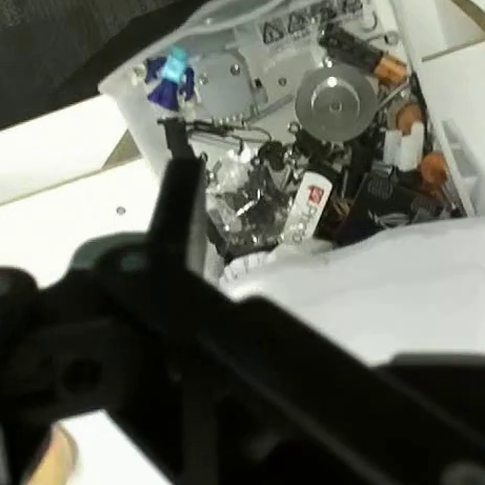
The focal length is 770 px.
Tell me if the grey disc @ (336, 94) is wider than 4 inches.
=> No.
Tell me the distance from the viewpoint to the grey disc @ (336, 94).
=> 16.2 inches.
